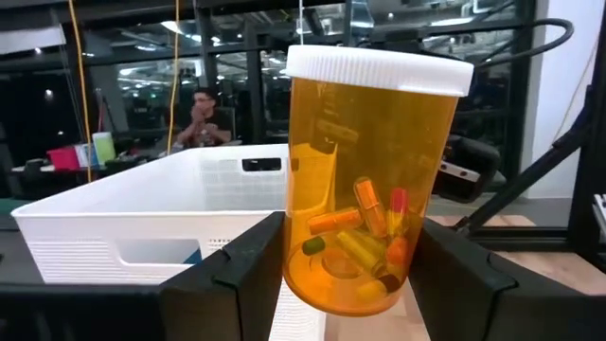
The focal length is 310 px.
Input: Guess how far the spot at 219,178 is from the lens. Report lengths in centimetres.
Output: 62.0 centimetres
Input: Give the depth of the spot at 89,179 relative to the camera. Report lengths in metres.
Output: 1.940 metres
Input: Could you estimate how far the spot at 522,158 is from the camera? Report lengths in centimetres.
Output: 304.1 centimetres
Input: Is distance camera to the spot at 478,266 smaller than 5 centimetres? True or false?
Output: false
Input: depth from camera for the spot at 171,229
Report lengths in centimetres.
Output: 25.9 centimetres
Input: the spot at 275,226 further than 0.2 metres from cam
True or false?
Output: false
